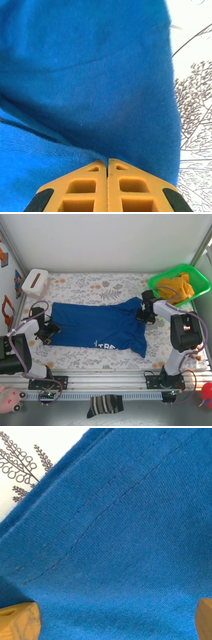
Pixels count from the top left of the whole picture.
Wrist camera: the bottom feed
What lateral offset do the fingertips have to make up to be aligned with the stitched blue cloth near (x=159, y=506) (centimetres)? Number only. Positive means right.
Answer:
+1.5
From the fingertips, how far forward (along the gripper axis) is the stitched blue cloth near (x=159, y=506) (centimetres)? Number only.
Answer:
0.6
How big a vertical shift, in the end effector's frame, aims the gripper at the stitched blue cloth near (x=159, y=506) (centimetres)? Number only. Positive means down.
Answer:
-4.5
